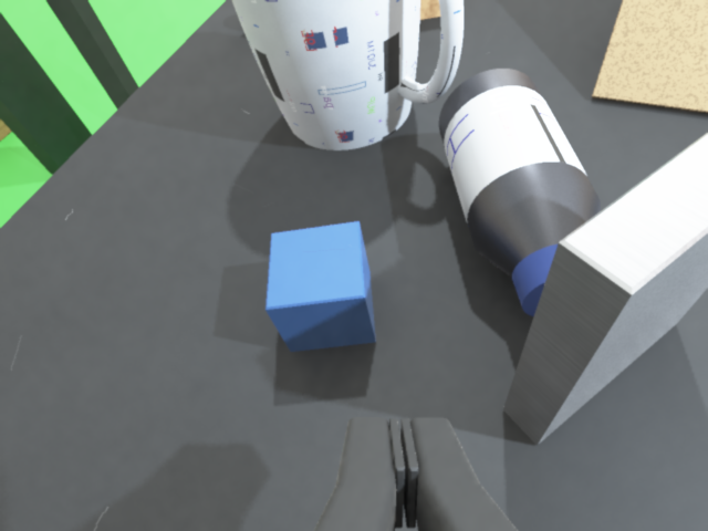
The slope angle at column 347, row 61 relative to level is 86°.
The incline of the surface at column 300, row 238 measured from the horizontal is 0°.
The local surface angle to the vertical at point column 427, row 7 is 0°.
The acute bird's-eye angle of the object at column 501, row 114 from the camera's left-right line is 86°.
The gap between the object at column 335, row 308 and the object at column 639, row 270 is 56 millimeters.
